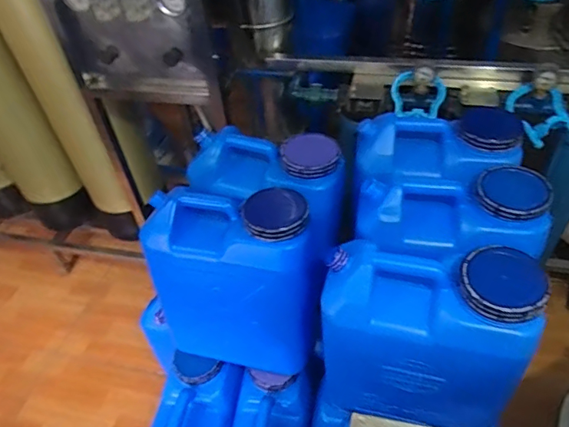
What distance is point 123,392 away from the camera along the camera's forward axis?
1661mm

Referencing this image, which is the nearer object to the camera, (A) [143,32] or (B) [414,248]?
(B) [414,248]

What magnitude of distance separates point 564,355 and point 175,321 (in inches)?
54.23

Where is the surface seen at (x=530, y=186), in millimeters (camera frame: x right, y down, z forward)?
(427, -47, 814)

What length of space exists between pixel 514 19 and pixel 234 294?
121.4 cm

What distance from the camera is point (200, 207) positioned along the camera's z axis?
89.2 centimetres

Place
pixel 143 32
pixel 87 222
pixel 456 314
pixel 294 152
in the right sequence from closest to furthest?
1. pixel 456 314
2. pixel 294 152
3. pixel 143 32
4. pixel 87 222

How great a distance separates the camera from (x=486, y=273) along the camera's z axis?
0.689m

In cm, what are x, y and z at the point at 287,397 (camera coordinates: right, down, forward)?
(0.7, 42.3, 108.2)

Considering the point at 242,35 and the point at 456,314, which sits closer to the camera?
the point at 456,314

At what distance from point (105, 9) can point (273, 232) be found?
65.0cm

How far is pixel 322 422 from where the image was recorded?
1017 mm

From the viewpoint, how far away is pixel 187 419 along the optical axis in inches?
42.77

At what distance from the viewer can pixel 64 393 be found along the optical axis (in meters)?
1.649

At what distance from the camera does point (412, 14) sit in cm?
215.9

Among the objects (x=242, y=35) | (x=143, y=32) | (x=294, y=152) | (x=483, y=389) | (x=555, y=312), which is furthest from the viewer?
(x=555, y=312)

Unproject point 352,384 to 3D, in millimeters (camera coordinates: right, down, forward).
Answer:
(137, 342, 942)

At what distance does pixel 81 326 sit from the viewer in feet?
6.067

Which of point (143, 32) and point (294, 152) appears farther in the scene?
point (143, 32)

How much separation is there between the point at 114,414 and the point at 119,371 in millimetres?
222

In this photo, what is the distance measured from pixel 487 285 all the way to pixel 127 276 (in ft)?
5.216

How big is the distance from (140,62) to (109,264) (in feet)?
3.674

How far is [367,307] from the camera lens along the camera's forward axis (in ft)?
2.402
